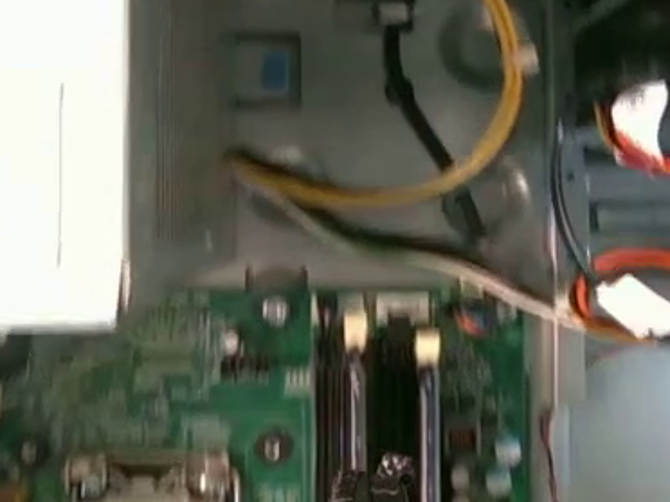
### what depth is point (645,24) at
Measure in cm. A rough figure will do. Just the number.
18

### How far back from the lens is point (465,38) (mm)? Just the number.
238

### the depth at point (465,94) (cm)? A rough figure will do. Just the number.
24

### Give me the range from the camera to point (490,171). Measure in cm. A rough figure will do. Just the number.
24

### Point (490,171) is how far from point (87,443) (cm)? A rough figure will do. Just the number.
16

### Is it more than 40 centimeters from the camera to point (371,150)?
Nope.

